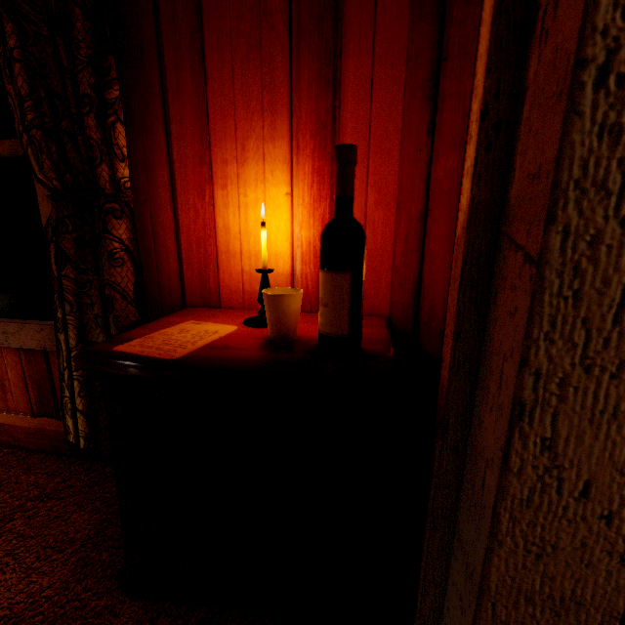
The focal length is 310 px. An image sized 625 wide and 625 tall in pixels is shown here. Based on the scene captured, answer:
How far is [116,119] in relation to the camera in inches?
39.5

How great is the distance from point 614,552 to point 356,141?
1138mm

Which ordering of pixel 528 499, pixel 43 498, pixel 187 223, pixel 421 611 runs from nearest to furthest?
pixel 528 499 < pixel 421 611 < pixel 187 223 < pixel 43 498

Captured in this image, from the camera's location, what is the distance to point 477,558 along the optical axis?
57cm

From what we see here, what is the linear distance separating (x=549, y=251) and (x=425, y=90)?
82 centimetres

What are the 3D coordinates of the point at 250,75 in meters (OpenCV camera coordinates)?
(-0.21, -0.79, 1.04)

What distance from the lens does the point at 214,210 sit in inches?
45.9

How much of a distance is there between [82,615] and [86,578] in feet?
0.39

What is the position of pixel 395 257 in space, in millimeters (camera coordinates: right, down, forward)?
(293, -194, 1098)

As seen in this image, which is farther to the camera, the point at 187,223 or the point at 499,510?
the point at 187,223

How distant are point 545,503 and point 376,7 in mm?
1309

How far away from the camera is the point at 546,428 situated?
1.54 ft

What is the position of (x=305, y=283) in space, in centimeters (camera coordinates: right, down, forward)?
(-3, -11, 117)

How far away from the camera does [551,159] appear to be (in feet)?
1.31

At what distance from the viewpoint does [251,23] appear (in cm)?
100

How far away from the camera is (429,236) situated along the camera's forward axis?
3.49 feet

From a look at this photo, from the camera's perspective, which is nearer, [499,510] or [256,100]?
[499,510]

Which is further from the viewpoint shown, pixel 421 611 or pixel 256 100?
pixel 256 100

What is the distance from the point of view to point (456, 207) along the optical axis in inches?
40.5

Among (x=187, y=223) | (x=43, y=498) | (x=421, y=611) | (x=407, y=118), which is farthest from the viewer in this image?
(x=43, y=498)

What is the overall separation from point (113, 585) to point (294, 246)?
1276 mm

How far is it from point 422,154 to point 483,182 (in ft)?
1.82

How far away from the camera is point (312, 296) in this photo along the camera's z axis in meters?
1.18
